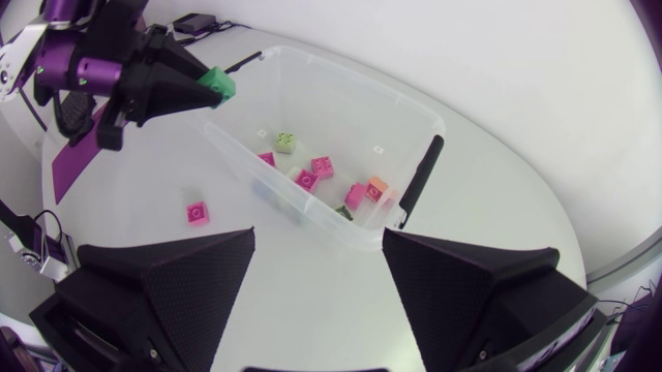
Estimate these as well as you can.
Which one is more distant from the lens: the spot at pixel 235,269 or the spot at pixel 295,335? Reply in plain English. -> Looks like the spot at pixel 295,335.
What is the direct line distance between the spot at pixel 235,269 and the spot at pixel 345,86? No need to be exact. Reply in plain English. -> Looks like 11 in.
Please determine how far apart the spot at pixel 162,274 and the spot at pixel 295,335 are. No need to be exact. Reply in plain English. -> Around 12 in.
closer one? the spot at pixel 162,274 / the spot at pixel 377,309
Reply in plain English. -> The spot at pixel 162,274, by the look of it.
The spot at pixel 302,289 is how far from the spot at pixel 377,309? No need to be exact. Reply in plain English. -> My estimate is 4 in.
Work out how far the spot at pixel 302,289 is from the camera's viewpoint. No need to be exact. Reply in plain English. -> Around 12 in.
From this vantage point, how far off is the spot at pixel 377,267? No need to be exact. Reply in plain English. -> About 13 in.
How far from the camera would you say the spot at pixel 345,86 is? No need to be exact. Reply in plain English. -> That's 12 in.
